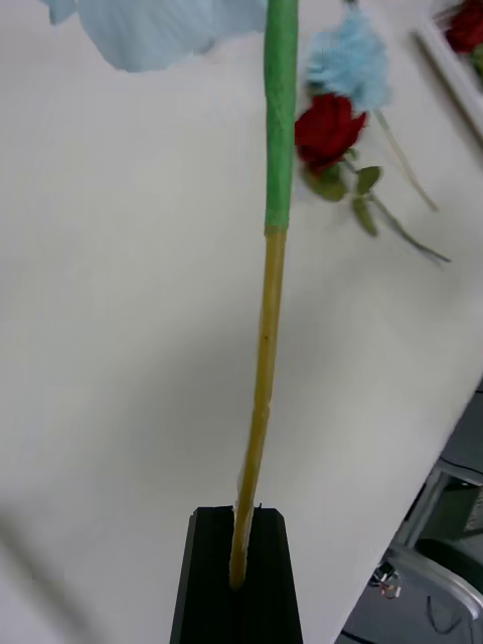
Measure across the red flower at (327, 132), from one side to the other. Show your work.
Physical size ≈ 6.8 cm
Edge pixels: (304, 113), (346, 149)
Apparent size = sqrt((346 - 304)^2 + (149 - 113)^2) = 55 px
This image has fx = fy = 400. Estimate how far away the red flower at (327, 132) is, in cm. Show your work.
Distance = focal length * physical size / apparent size = 400 * 6.8 / 55 = 49.5 cm
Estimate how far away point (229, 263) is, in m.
0.422
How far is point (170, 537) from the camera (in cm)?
33.5
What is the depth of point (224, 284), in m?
0.413
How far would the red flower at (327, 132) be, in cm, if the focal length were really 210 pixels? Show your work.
Distance = focal length * physical size / apparent size = 210 * 6.8 / 55 = 26.0 cm
